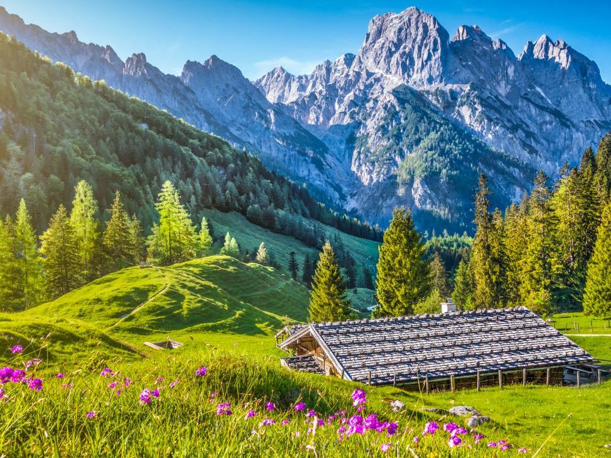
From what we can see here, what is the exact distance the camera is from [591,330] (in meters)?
49.2

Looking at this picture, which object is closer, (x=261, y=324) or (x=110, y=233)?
(x=261, y=324)

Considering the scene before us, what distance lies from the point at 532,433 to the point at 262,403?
14.0 meters

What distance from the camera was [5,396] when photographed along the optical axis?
3.73 meters

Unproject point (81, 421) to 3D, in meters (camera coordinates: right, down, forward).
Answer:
(-2.09, 1.79, 3.85)

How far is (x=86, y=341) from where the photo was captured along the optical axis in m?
27.9

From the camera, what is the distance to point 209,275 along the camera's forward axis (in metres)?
73.7

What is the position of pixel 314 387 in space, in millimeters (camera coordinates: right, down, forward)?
(172, 3244, 8566)

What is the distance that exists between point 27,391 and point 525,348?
3606 centimetres

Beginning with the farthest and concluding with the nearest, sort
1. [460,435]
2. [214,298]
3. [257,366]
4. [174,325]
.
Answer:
[214,298] > [174,325] > [257,366] > [460,435]

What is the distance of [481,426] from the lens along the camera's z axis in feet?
44.3

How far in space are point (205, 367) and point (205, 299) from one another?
5626 centimetres

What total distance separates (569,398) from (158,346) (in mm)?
32607

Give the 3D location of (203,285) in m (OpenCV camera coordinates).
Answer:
(-16.51, 9.05, 67.02)

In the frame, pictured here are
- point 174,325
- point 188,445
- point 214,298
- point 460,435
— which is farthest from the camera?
point 214,298

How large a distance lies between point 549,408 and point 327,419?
73.6 ft

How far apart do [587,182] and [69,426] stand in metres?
85.7

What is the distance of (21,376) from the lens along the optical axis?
491 cm

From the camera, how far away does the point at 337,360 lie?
30.1 m

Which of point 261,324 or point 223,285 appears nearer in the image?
point 261,324

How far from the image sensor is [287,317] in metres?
68.2

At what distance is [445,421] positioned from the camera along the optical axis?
1208 cm

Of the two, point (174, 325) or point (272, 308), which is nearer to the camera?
point (174, 325)
